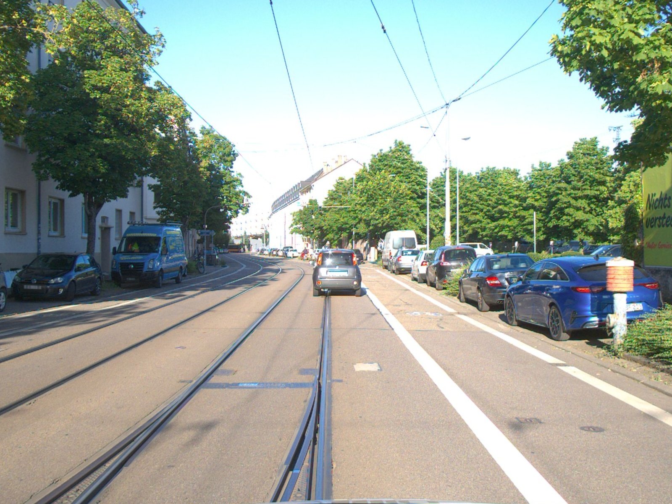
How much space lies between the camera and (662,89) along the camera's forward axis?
8.04 m

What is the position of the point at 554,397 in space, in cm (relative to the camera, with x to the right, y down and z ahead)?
(238, 152, 737)

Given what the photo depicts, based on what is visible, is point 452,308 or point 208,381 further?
point 452,308

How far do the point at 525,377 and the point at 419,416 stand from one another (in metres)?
2.64

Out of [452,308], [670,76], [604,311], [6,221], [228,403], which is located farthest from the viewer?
[6,221]

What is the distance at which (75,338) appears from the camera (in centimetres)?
1226

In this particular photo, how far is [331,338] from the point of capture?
39.7 ft

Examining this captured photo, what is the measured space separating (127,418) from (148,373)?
7.46 feet

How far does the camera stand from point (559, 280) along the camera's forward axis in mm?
12274

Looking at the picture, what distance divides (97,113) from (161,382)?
1948 cm

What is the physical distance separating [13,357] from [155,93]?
1956 centimetres

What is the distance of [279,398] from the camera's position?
23.7ft

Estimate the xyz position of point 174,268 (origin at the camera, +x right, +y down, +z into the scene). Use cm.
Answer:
(-738, 70, 3123)

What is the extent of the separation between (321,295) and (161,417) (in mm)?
17102

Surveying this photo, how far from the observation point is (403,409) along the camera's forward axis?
6.78m

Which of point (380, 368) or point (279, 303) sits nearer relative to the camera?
point (380, 368)

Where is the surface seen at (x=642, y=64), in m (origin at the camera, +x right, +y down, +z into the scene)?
(3.81, -2.21, 8.33)

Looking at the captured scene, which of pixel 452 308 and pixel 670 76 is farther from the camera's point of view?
pixel 452 308

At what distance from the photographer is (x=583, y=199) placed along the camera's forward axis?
2639 inches

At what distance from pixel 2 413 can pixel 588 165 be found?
2627 inches

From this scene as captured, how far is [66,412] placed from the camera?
21.7 ft

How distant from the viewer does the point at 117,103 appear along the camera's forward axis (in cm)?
2378

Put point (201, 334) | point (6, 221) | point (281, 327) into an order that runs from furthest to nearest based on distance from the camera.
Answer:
point (6, 221), point (281, 327), point (201, 334)
